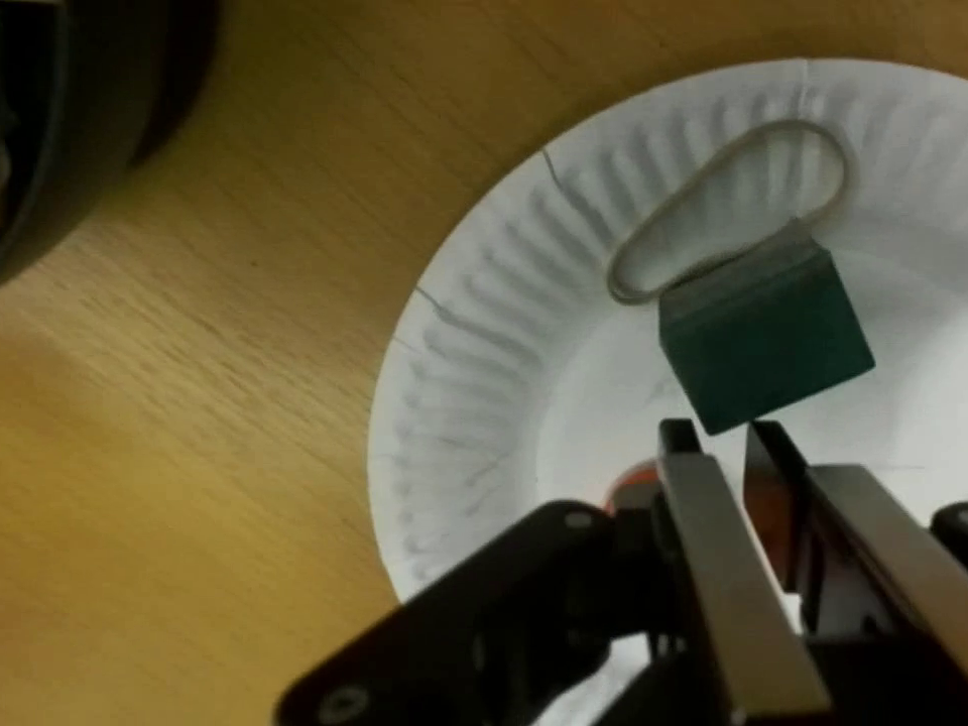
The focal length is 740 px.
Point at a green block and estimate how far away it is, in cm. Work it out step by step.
Pixel: (758, 324)
Edge pixels: (671, 365), (844, 291)
Apparent size = sqrt((844 - 671)^2 + (365 - 291)^2) = 188 px
Actual size: about 3.6 cm
Distance from the camera = focal length * actual size / apparent size = 740 * 3.6 / 188 = 14.2 cm
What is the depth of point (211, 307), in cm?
21.5
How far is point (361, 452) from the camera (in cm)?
22.8
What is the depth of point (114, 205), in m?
0.205
